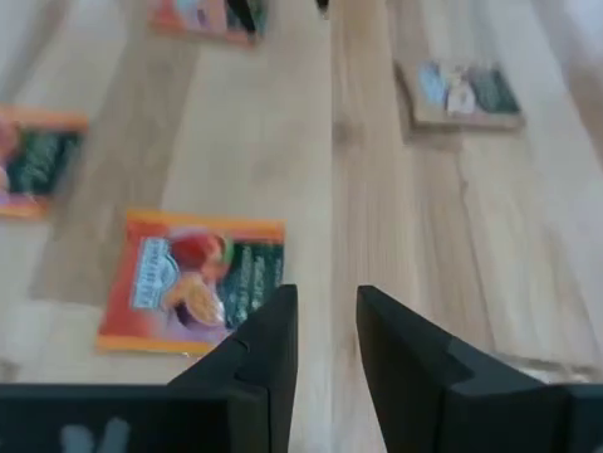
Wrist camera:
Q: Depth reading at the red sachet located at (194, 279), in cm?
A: As far as I can tell, the red sachet located at (194, 279) is 17.9 centimetres from the camera.
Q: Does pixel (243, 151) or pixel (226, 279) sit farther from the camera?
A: From the camera's viewpoint, the farther of pixel (243, 151) and pixel (226, 279) is pixel (243, 151).
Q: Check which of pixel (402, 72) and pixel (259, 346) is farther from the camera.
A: Checking pixel (402, 72) against pixel (259, 346), the farther from the camera turns out to be pixel (402, 72).
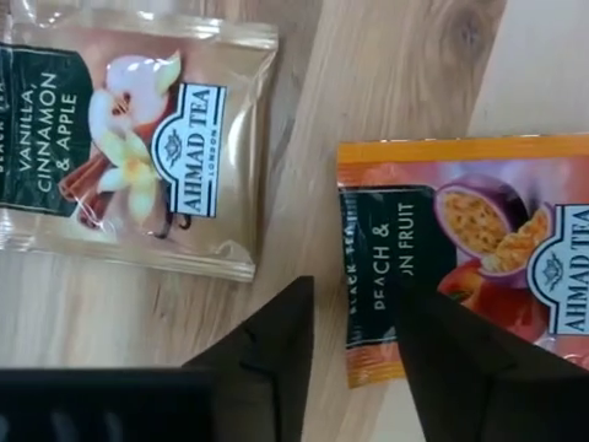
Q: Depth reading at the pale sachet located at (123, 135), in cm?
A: As far as I can tell, the pale sachet located at (123, 135) is 10.2 centimetres from the camera.
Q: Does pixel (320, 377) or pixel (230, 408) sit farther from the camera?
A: From the camera's viewpoint, the farther of pixel (320, 377) and pixel (230, 408) is pixel (320, 377).
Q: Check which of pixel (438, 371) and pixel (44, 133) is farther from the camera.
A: Checking pixel (438, 371) against pixel (44, 133), the farther from the camera turns out to be pixel (44, 133).
